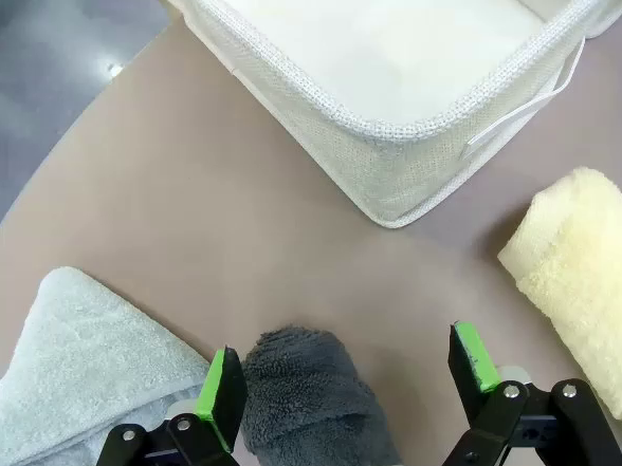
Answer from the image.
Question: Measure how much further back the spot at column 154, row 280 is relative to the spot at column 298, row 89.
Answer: 16.1 cm.

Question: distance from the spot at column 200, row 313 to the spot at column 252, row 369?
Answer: 9.0 cm.

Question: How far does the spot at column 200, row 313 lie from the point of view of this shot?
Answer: 26.5 cm.

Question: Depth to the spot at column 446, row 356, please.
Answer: 22.7 cm.

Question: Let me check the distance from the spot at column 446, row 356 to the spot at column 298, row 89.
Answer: 19.0 cm.

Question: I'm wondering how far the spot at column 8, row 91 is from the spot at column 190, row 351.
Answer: 237.4 cm.

